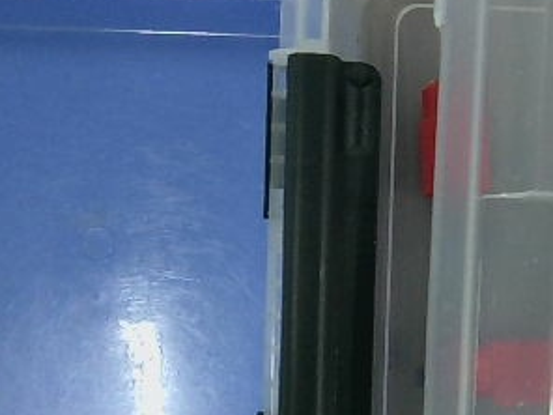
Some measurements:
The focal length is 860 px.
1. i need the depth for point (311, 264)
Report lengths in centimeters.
29.0cm.
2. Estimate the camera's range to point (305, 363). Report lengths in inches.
11.4in.
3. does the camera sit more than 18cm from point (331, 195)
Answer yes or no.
Yes.
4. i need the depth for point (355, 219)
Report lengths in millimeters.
296mm.
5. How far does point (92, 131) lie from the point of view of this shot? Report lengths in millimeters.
471mm.
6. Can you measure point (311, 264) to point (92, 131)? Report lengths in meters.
0.219m.
